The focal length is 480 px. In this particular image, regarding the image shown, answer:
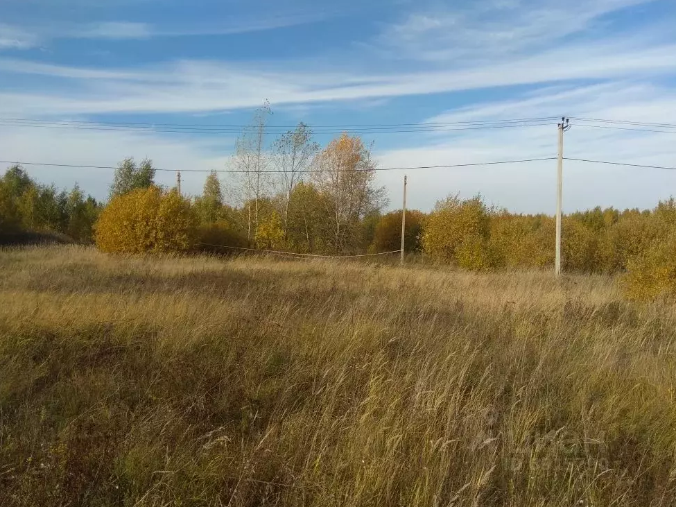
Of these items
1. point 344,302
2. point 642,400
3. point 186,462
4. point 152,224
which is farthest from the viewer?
point 152,224

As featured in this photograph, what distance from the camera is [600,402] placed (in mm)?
4185

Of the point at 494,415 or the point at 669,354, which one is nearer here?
the point at 494,415

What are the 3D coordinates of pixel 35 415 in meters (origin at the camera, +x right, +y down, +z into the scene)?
(-2.23, 1.20, 3.53)

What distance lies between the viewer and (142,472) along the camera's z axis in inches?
111

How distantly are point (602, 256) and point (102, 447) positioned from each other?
27.7 m

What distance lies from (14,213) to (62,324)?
36.6 m

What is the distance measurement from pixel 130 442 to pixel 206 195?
41639mm

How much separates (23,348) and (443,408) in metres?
4.10

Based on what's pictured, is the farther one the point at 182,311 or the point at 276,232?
the point at 276,232

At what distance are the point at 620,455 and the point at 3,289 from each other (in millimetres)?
9431

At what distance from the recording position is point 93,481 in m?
2.75

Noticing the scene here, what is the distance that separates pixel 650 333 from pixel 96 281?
11.3 m

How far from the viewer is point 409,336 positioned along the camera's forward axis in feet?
18.7

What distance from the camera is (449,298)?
9661 mm

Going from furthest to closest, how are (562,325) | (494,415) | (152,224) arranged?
(152,224) → (562,325) → (494,415)

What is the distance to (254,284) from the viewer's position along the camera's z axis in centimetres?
1166

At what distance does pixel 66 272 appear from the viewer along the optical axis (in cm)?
1447

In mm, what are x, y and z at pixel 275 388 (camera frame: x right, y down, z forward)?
(-535, 1160, 4105)

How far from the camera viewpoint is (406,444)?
127 inches

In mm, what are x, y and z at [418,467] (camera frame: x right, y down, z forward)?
(493, 1312, 2929)

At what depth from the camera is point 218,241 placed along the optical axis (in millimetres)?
28546
